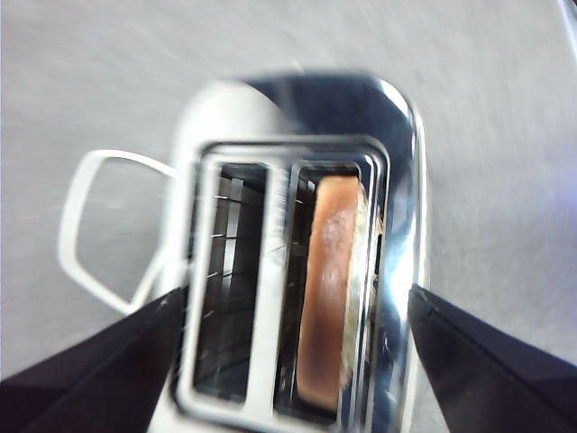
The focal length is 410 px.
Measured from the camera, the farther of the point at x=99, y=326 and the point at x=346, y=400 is the point at x=99, y=326.
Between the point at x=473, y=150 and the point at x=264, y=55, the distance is 243 mm.
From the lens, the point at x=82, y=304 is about 505 mm away.
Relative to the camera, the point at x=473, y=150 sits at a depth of 371 mm.
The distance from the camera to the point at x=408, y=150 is 216 mm.
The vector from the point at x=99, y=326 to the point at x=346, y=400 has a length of 389 mm.
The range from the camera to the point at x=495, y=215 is 361 mm.
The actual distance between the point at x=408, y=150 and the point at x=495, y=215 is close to 188 mm.
